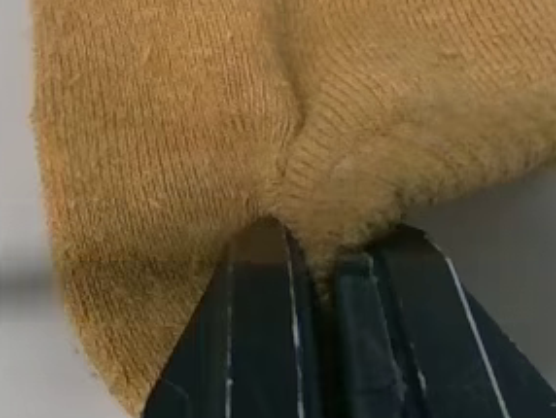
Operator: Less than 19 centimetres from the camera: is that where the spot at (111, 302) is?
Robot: yes
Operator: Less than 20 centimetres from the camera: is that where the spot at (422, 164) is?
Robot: yes
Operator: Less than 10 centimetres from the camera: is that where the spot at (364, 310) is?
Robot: yes
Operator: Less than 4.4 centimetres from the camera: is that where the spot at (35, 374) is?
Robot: no
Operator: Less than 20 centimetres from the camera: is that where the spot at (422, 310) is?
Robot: yes
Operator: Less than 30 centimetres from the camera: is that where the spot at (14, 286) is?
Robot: yes
